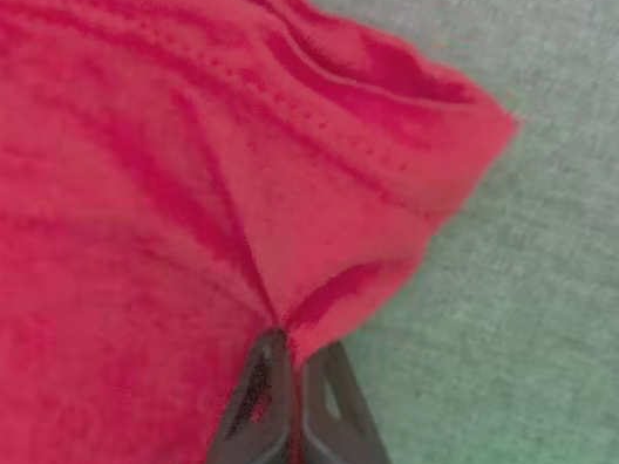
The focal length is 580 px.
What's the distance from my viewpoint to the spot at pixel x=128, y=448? ~91 millimetres.
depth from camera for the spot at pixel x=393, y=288 ~92 millimetres.
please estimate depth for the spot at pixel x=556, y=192 ~98 millimetres.
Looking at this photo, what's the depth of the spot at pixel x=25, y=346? ~91 millimetres.
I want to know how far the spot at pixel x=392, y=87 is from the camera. ~92 millimetres.
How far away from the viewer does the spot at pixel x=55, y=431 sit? ~91 millimetres.
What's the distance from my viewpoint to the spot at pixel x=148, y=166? ~91 millimetres.
